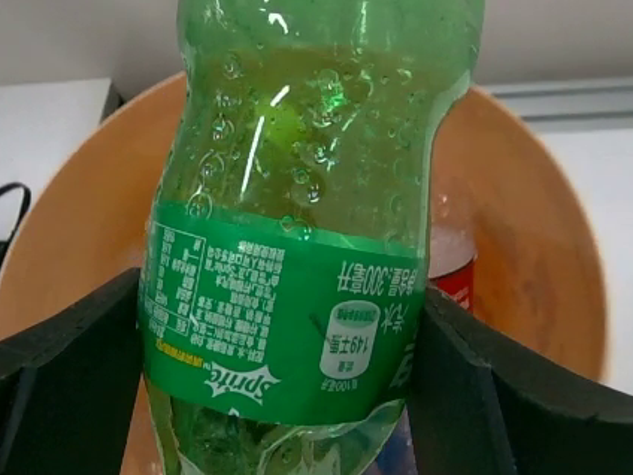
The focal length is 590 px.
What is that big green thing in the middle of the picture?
It is a green plastic Sprite bottle, seen upside down.
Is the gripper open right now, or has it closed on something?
The gripper is closed on the object between its fingers.
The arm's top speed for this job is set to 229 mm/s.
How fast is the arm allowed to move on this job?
The arm may move at up to 229 mm/s.
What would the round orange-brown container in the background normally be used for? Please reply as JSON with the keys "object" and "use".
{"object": "round orange-brown container", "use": "holding things"}
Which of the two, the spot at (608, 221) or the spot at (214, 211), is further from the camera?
The spot at (608, 221)
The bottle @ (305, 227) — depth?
Approx. 109 millimetres
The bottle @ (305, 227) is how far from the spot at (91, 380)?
Approx. 47 millimetres
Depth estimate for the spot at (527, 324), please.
Approx. 282 millimetres
